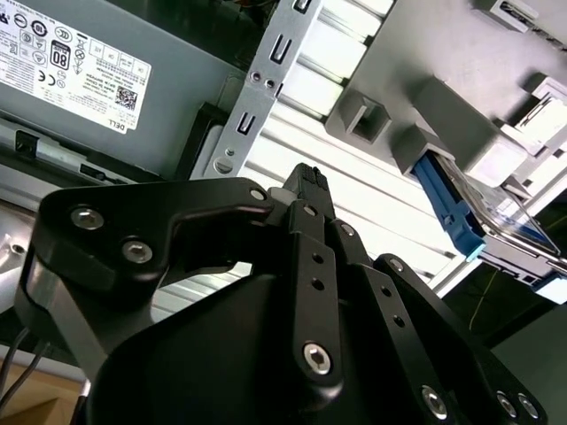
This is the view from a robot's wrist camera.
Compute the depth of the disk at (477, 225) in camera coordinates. about 23.2 centimetres
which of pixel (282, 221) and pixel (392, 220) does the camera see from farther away pixel (392, 220)
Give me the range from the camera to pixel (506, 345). about 177.9 centimetres
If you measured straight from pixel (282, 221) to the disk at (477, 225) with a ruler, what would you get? about 17.5 centimetres
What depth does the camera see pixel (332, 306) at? about 8.0 centimetres
